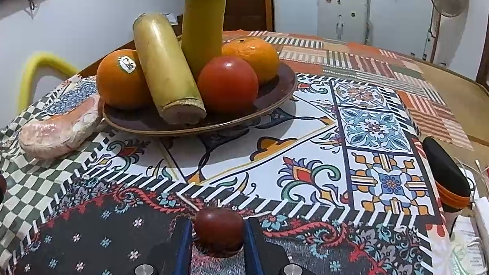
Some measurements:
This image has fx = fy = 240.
1. Hit the fruit plate seen at (144, 121) sideways toward the farthest side edge of the frame. Which way is that, right or left?
Right
2. If the items were listed from top to bottom as they appear in the image, would the small dark red fruit seen at (219, 227) come before the tomato seen at (227, 80)?
No
3. If the items were numbered upward starting from the bottom of the picture, which of the small dark red fruit seen at (219, 227) or the tomato seen at (227, 80) gets the larger number?
The tomato
